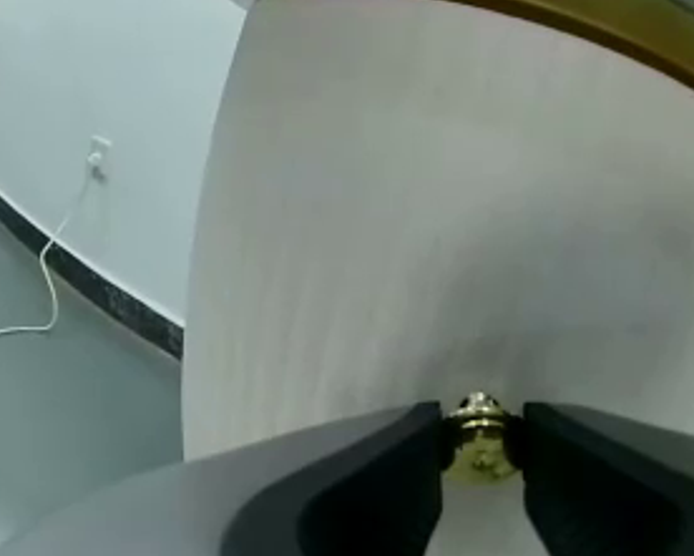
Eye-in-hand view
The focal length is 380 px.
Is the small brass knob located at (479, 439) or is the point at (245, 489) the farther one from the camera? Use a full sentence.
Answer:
For the small brass knob located at (479, 439) versus the point at (245, 489), the deeper object is the small brass knob located at (479, 439).
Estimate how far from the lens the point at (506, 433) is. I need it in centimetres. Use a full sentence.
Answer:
The point at (506, 433) is at a depth of 10.1 cm.
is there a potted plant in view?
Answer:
no, there's no potted plant in view.
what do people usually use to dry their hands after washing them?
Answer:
a towel
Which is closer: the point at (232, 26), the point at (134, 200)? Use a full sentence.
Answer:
Between the point at (232, 26) and the point at (134, 200), the one that comes first in depth is the point at (232, 26).
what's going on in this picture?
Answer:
a dark two-fingered gripper is closed around a small shiny gold-coloured knob in front of a pale, flat surface, with a wall outlet and a white cord off to the left.
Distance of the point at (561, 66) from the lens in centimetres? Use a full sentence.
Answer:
The distance between the lens and the point at (561, 66) is 7.9 cm.
